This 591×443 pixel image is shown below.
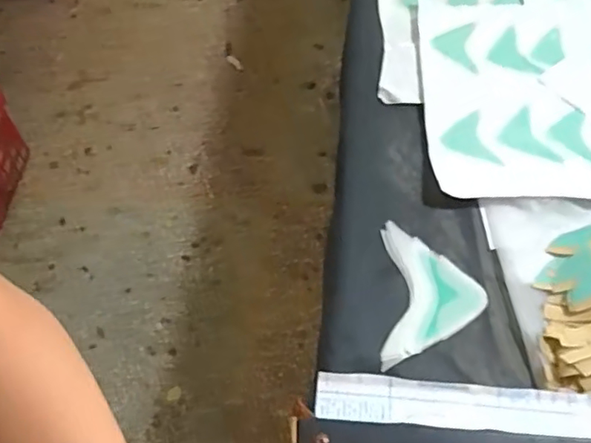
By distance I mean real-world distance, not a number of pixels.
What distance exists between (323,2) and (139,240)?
1202mm

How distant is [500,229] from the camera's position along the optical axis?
28.04 inches

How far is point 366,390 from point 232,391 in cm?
96.2

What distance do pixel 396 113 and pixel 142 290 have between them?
100.7 centimetres

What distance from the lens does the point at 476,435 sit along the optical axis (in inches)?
17.60

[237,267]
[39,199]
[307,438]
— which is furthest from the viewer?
[39,199]

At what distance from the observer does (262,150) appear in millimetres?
1816

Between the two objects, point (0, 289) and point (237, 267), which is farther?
point (237, 267)

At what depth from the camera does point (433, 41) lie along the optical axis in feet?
2.92

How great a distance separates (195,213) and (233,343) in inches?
17.69

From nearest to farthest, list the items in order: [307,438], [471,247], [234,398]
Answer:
[307,438], [471,247], [234,398]

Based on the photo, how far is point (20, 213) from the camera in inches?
68.51

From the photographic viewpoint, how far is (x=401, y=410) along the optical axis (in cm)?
50.2

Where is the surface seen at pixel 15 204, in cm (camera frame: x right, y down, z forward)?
(-91.9, -5.5, 175.4)

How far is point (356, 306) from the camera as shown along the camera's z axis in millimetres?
673

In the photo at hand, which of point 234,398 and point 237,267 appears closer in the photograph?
point 234,398

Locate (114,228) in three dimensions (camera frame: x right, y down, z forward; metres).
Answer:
(-0.570, 0.022, 1.688)

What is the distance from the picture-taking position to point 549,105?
81.4cm

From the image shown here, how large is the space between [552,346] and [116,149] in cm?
159.4

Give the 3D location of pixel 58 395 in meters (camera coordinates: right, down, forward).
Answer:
(-0.136, 0.100, 0.307)

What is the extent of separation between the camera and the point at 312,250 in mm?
1572

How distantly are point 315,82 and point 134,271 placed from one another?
91.6cm

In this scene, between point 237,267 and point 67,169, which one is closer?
point 237,267
